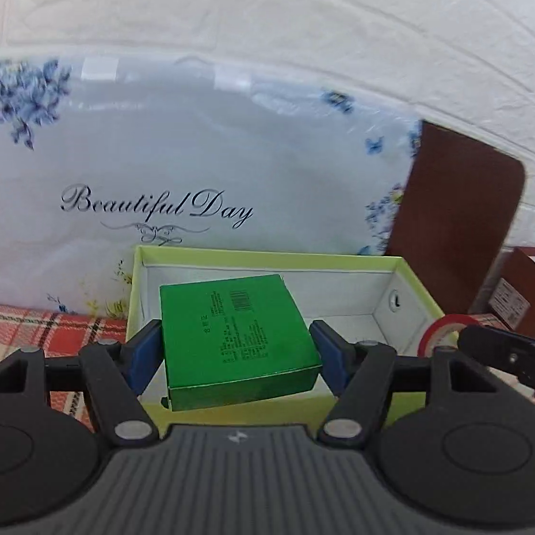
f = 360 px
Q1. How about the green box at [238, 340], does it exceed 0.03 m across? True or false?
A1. True.

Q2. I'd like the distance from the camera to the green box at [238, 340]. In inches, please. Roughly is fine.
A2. 5 in.

